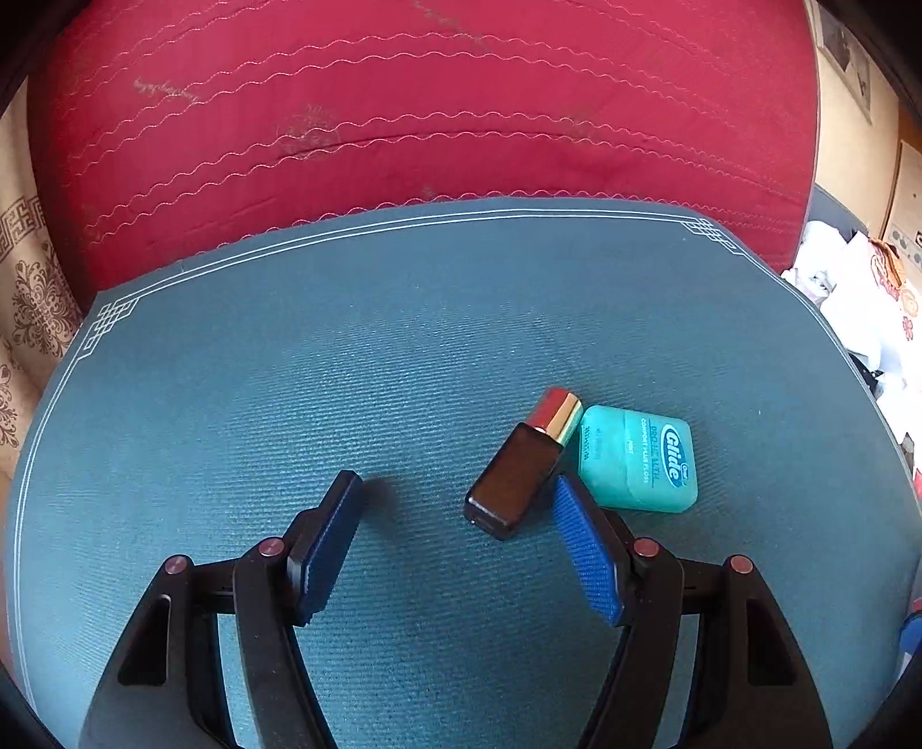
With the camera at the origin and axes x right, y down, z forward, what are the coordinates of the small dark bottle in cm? (1.3, 3.6, 10.6)
